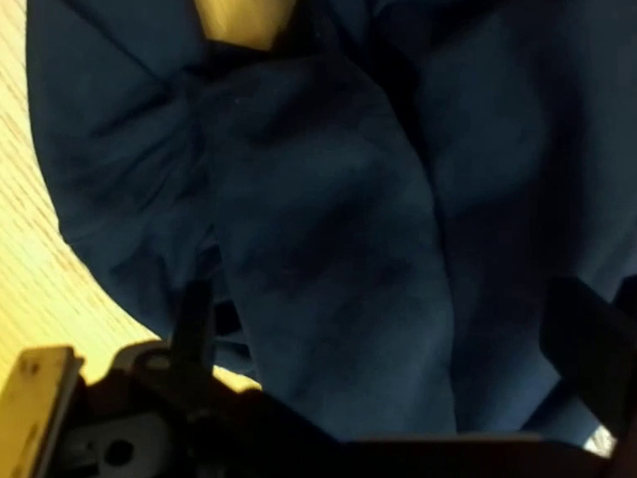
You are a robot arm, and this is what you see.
Judging from the image, how far is the point at (388, 150) from the navy shirt at (323, 205) in inches? Round it.
Answer: Around 1 in, point to point.
Which of the point at (486, 287) and the point at (23, 404) is at the front, depth-wise?
Answer: The point at (23, 404), it seems.
How far away from the viewer does the point at (423, 322) sit in inches? Round it.
Answer: The point at (423, 322) sits about 8 in away.
